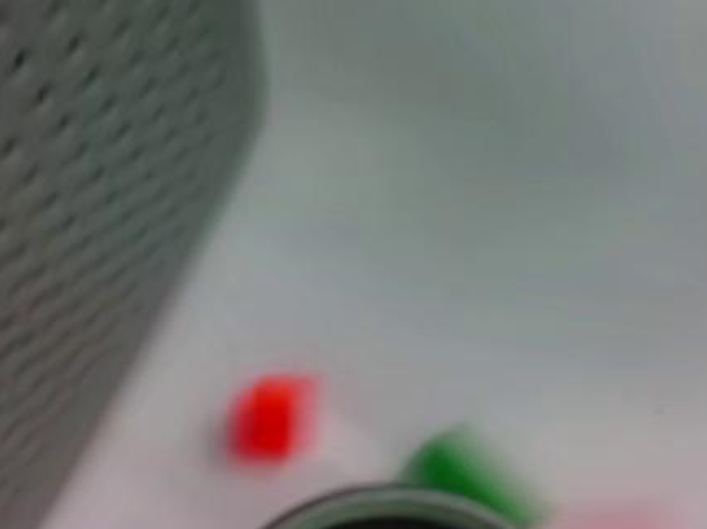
> Determine the physical width of the red block @ (x=272, y=418).
22 mm
> What is the distance between the camera and the red block @ (x=272, y=418)?
272 mm
